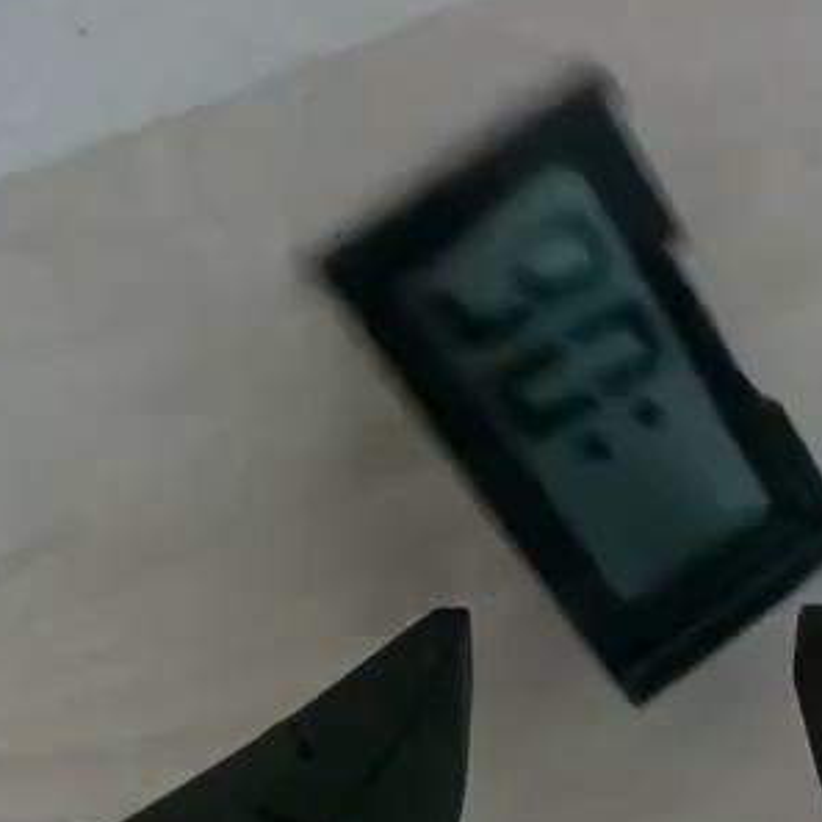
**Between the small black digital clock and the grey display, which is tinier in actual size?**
The grey display.

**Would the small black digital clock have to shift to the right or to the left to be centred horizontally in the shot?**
Left.

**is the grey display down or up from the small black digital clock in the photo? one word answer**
Up.

